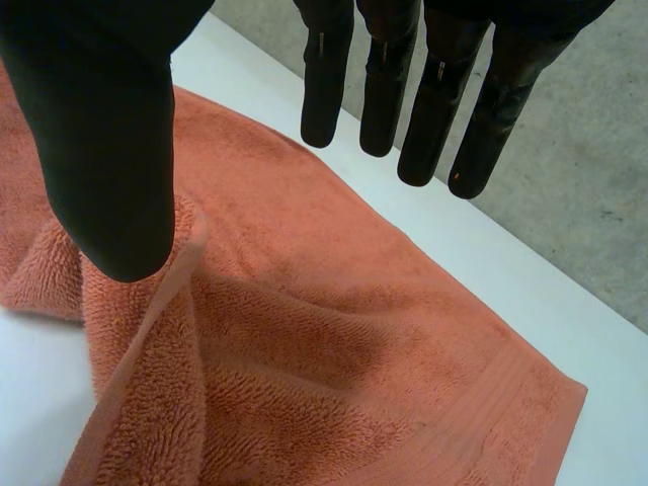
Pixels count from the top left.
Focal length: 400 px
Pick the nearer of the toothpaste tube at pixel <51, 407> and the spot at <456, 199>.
not in the image
Find the distance between the towel at pixel <334, 334> and the camera. (in cm)
24
